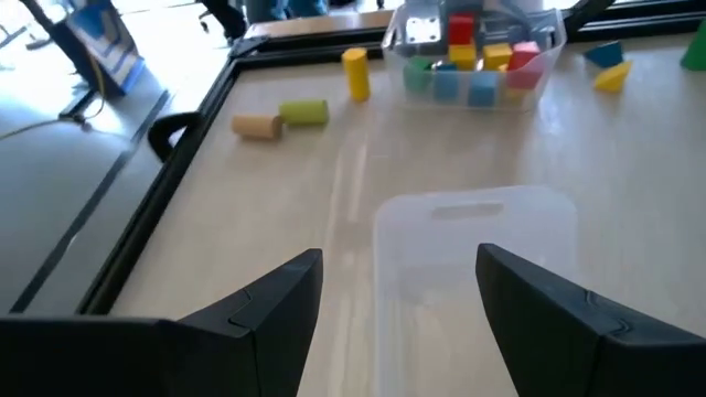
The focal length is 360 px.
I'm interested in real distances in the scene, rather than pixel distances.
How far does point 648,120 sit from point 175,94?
2594 millimetres

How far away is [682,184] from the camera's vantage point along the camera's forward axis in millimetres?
334

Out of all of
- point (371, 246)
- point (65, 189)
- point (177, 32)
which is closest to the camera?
point (371, 246)

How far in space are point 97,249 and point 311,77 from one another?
1.554 metres

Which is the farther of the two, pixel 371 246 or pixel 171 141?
pixel 171 141

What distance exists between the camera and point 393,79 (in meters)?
0.455

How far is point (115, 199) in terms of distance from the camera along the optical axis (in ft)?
5.868

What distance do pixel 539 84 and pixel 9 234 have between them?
2.328 meters

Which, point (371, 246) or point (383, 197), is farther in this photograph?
point (383, 197)

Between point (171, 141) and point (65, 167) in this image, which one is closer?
point (171, 141)

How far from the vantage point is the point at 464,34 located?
475 millimetres

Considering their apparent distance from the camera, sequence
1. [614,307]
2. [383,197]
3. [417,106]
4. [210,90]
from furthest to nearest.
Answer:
[210,90], [417,106], [383,197], [614,307]

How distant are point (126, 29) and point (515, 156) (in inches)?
121.32

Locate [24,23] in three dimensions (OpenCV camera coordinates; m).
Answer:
(-3.006, -1.619, 3.219)

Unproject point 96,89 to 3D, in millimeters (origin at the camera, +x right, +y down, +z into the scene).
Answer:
(-1799, -778, 2447)

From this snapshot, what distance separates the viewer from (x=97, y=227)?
167.0 cm

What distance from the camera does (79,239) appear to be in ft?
5.372

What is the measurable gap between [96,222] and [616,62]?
203.1 cm

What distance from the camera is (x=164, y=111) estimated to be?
222.8 cm

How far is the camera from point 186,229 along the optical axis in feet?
1.274

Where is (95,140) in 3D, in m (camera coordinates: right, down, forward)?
(-1.586, -0.375, 2.150)

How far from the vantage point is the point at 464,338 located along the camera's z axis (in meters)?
0.276

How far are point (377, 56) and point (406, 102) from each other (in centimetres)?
13.3
